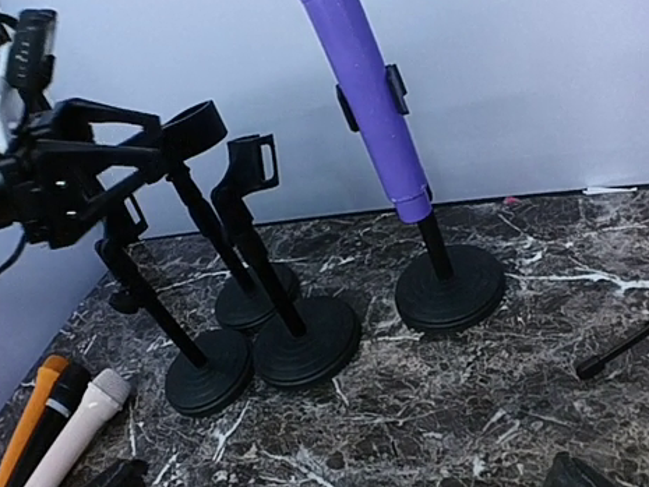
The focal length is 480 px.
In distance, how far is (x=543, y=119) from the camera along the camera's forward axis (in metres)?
0.476

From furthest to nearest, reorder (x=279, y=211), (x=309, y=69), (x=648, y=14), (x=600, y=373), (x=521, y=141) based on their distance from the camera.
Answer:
(x=279, y=211) → (x=309, y=69) → (x=521, y=141) → (x=648, y=14) → (x=600, y=373)

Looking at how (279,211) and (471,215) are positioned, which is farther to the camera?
(279,211)

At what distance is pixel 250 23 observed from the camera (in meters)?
0.533

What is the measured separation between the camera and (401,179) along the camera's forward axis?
1.065ft

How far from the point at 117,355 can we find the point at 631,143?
695mm

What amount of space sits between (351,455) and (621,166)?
42.6 centimetres

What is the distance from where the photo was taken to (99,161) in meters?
0.267

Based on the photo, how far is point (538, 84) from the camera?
0.453m

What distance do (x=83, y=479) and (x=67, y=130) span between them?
0.372m

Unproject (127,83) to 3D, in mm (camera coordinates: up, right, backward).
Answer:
(245, -303, -665)

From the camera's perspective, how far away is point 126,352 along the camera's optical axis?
0.600 metres

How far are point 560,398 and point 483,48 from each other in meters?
0.349

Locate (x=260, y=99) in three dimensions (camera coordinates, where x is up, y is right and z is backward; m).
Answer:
(0.187, -0.084, -0.602)

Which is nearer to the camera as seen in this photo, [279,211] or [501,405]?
[501,405]

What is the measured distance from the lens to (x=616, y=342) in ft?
1.078

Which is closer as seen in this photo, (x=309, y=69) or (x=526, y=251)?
(x=526, y=251)

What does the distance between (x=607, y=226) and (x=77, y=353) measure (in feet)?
2.387

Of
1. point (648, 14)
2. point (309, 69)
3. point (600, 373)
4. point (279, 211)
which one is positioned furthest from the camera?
point (279, 211)

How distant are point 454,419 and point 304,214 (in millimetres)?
428

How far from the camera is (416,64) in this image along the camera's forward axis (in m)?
0.495

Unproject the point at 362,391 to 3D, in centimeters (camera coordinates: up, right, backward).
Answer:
(-12.9, 3.2, -40.3)

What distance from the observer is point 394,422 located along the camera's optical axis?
1.197 feet
